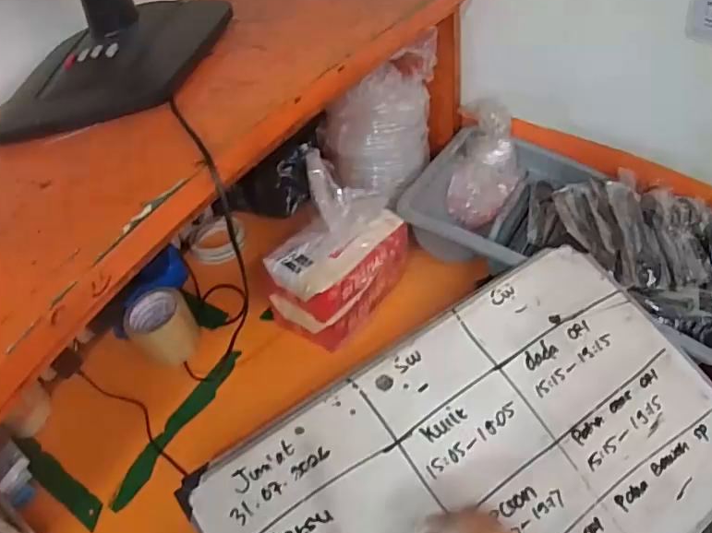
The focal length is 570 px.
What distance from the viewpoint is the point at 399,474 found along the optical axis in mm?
568

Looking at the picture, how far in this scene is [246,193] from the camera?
1029mm

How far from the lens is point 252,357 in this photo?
793mm

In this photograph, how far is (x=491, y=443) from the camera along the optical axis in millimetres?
580

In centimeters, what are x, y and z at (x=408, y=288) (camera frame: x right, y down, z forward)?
(7.9, 3.3, 85.4)

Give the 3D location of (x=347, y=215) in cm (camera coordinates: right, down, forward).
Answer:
(-1.2, -6.8, 75.8)

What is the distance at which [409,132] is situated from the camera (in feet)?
2.793

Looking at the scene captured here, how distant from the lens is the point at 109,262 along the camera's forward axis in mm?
397

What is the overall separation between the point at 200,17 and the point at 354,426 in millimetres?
540

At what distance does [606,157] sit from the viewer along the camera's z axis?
853 millimetres

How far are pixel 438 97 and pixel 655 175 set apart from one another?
1.227ft

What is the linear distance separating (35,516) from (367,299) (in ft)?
1.902

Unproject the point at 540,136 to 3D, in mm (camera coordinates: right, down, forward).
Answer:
(304, -227, 903)

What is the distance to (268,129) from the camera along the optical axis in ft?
1.691

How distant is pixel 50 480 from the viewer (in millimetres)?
700
